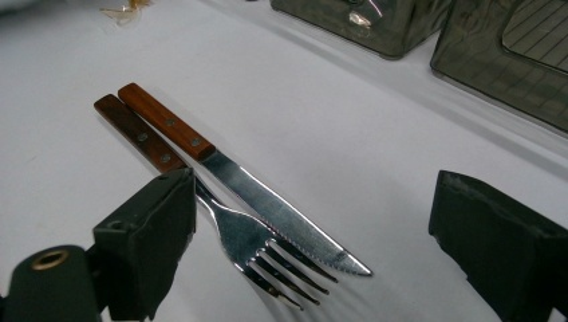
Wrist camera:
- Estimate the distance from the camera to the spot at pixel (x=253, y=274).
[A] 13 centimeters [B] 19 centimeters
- [A] 13 centimeters
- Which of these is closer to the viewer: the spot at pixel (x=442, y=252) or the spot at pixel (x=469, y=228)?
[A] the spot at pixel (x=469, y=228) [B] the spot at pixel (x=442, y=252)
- [A] the spot at pixel (x=469, y=228)
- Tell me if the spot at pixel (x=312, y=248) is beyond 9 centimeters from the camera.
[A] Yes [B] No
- [A] Yes
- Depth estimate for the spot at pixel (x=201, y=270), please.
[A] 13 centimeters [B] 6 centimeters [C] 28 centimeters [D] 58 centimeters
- [A] 13 centimeters
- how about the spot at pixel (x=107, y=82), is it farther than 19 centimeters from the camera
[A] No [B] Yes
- [B] Yes
